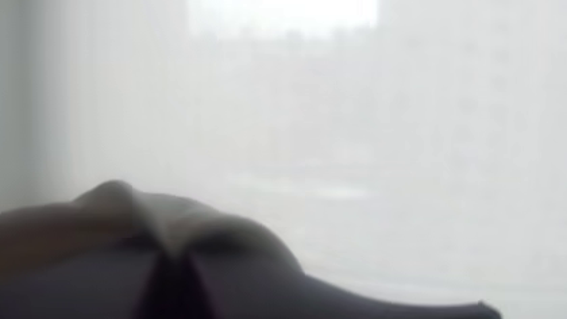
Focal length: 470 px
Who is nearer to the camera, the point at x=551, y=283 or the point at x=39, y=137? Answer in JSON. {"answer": "point at x=551, y=283"}
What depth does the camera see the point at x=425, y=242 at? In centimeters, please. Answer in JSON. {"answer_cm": 76.7}
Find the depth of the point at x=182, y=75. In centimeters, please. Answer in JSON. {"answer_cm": 81.2}
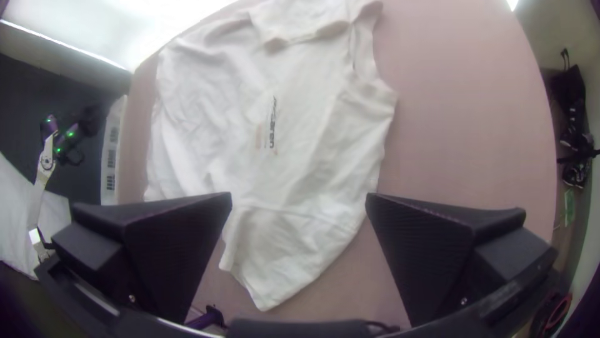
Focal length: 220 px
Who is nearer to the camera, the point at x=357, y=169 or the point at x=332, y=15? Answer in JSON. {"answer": "point at x=357, y=169"}
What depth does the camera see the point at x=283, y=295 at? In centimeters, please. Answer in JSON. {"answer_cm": 26.8}
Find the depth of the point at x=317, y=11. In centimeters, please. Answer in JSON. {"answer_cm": 32.8}
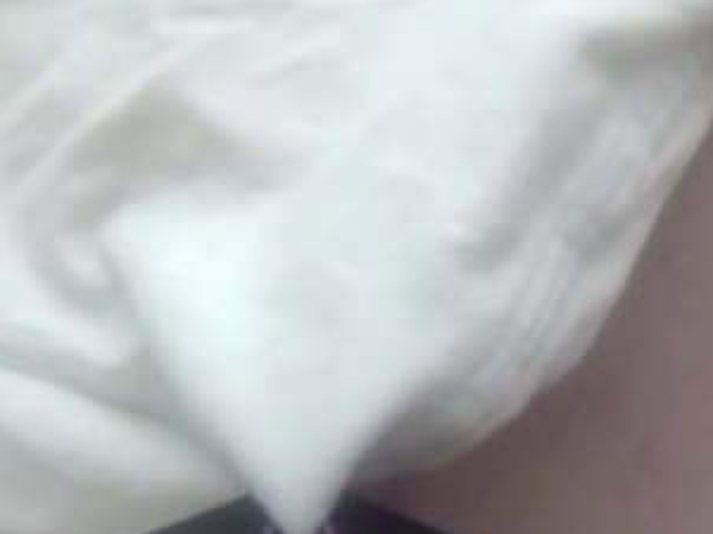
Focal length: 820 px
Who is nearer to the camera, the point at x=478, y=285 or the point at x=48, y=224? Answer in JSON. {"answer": "point at x=478, y=285"}
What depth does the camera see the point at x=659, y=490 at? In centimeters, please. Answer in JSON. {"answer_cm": 12.5}
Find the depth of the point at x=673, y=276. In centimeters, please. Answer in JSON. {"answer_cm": 12.5}
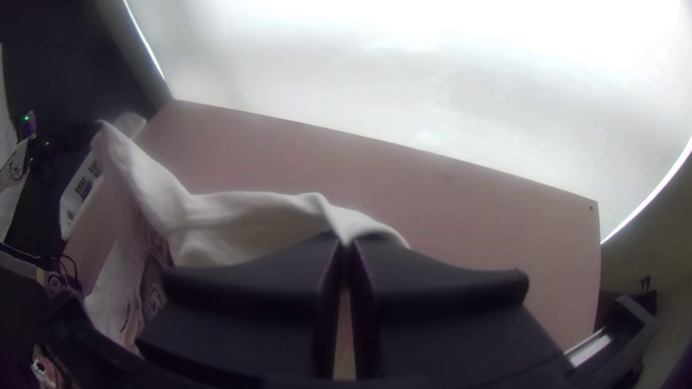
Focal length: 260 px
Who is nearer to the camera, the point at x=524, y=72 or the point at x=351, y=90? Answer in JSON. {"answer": "point at x=524, y=72"}
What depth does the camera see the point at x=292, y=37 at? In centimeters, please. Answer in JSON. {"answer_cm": 47.8}
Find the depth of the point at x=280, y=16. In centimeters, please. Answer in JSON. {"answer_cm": 44.0}
